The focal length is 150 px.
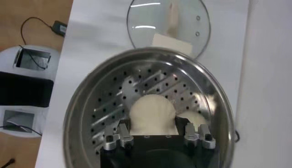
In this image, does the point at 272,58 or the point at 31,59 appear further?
the point at 31,59

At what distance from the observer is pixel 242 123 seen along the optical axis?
47.7 cm

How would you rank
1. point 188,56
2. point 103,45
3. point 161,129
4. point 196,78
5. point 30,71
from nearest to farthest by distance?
point 161,129 < point 188,56 < point 196,78 < point 103,45 < point 30,71

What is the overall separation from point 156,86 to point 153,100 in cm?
11.4

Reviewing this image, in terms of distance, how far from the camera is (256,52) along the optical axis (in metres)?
0.493

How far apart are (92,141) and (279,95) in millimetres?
563

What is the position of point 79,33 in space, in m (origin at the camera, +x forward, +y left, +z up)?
(0.473, 0.215, 0.167)

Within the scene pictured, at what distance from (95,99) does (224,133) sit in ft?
0.860

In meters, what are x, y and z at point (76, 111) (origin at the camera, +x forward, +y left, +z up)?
(0.265, 0.125, -0.043)

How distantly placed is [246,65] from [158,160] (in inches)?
20.21

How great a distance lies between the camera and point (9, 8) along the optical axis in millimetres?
1164

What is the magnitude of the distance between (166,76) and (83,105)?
7.26 inches

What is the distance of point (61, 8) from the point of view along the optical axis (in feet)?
3.935

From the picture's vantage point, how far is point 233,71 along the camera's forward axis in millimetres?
511

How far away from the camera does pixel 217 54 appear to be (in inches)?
20.07

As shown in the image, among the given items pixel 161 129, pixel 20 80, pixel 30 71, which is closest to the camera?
pixel 161 129

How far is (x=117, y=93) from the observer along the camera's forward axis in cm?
32.4

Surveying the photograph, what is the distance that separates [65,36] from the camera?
1.539 ft

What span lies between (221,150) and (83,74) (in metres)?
0.412

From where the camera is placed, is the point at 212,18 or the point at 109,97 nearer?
the point at 109,97

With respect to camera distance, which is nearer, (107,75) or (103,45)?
(107,75)

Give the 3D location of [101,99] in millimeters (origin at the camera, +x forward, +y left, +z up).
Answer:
(319, 96, -26)

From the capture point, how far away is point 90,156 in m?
0.302
